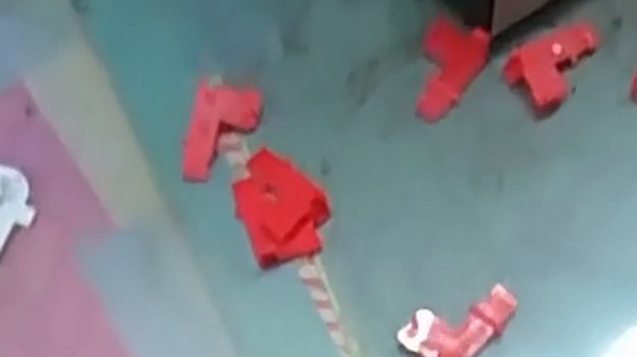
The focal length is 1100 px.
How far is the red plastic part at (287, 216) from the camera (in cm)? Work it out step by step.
Endpoints: (267, 147), (267, 269)
Physical size ≈ 4.3 cm
Size in the image = 269 - 147 = 122 px
Depth = focal length × physical size / size in the image = 1100 × 4.3 / 122 = 38.8 cm
